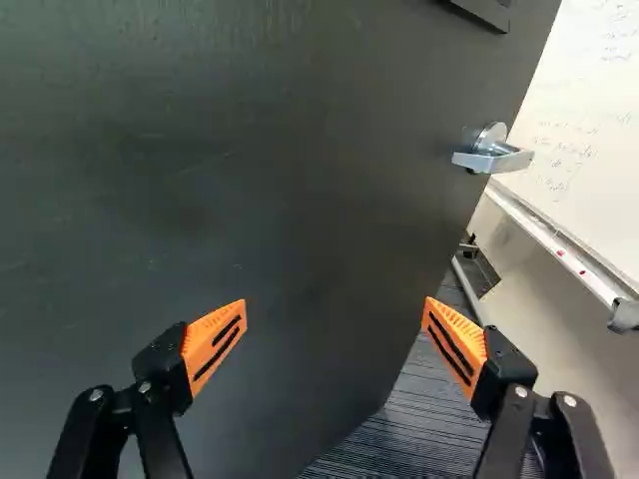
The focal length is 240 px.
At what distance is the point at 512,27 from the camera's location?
26.9cm

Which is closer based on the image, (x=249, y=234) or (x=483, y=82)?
(x=249, y=234)

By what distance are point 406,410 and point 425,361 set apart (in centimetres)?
26.1

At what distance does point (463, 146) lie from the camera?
33.3 centimetres

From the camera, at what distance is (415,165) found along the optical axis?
30.2 centimetres

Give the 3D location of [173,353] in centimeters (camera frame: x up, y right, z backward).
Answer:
(-4.9, -7.2, -11.0)

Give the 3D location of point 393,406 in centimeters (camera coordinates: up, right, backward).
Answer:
(-62.3, 26.2, -93.9)

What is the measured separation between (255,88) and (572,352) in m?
1.209

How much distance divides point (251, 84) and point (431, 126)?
8.43 inches

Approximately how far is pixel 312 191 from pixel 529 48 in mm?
361

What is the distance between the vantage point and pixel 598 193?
719mm

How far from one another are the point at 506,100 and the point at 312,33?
32.0 cm

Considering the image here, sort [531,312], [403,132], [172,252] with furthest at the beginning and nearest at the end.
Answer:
[531,312]
[403,132]
[172,252]

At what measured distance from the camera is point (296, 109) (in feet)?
0.624

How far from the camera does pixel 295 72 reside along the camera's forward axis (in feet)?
0.579

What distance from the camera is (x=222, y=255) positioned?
0.221 metres

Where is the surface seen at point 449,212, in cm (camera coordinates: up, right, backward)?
(6.5, 21.1, -41.1)

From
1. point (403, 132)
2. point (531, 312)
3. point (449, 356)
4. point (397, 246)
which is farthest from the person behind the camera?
point (531, 312)

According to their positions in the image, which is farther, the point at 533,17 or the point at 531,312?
the point at 531,312

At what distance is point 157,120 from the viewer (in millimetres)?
148

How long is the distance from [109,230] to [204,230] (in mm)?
60

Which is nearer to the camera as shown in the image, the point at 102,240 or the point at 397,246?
the point at 102,240

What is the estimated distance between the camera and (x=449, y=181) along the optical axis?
0.361 meters
